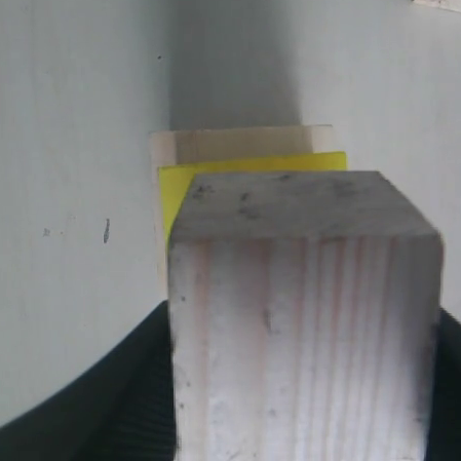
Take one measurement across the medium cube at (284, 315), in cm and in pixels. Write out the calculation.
Real size ~ 4.6 cm
Edge pixels: (168, 315), (439, 315)
Size in pixels = 439 - 168 = 271 px
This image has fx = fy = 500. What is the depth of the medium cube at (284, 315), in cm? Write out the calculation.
Distance from the camera = focal length * real size / size in pixels = 500 * 4.6 / 271 = 8.5 cm
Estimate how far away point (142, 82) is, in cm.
29.4
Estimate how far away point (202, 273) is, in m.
0.08
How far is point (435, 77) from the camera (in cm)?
31.2
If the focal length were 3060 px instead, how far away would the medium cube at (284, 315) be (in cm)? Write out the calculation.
Distance from the camera = focal length * real size / size in pixels = 3060 * 4.6 / 271 = 51.9 cm
